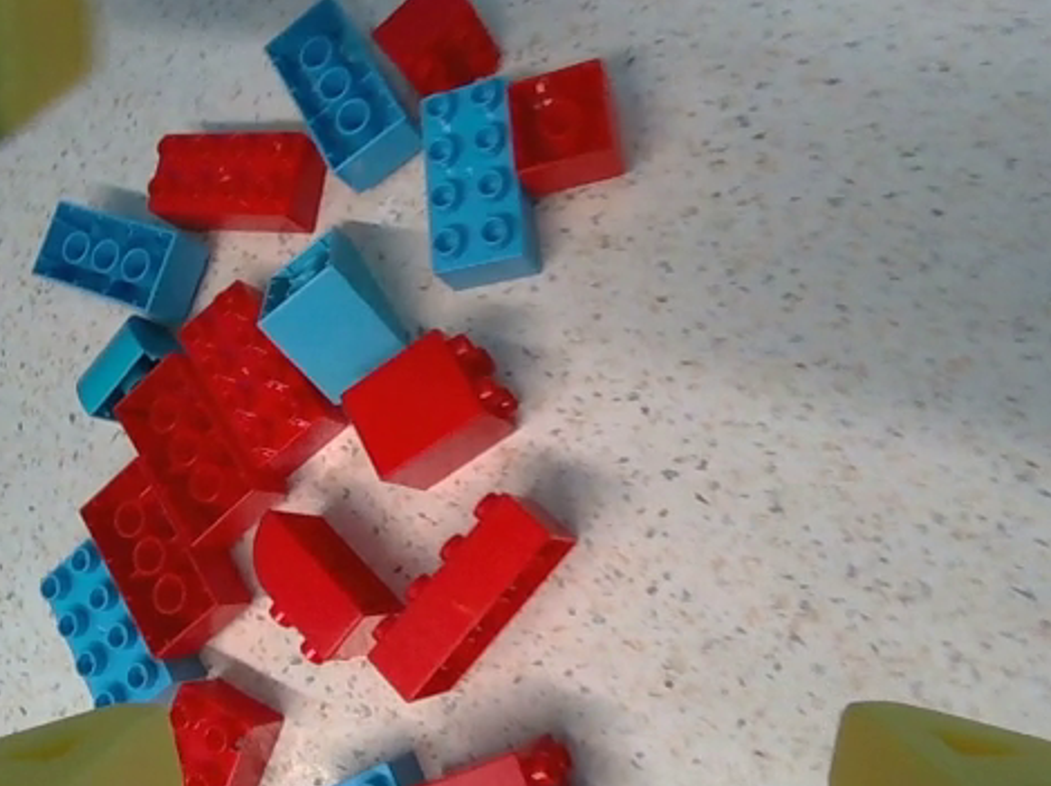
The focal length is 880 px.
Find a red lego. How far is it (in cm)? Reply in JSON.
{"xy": [498, 563], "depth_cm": 24.5}
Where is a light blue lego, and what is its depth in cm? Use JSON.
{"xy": [478, 209], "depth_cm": 28.0}
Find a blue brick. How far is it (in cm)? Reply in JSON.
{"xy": [359, 122], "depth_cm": 30.8}
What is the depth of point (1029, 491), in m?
0.230
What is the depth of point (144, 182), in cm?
35.9
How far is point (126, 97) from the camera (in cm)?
37.1
